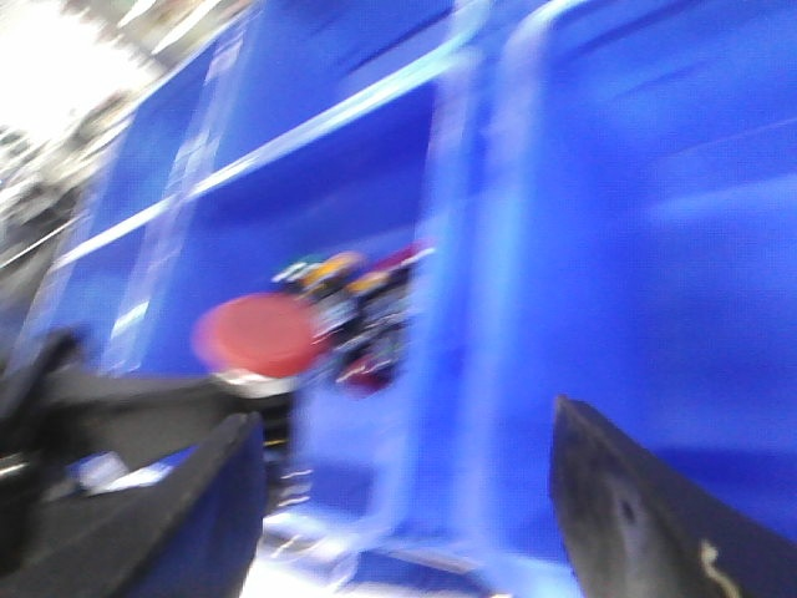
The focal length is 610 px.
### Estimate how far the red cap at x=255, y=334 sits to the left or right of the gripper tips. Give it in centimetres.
left by 4.8

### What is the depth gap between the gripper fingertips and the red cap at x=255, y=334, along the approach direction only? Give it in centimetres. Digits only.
8.0

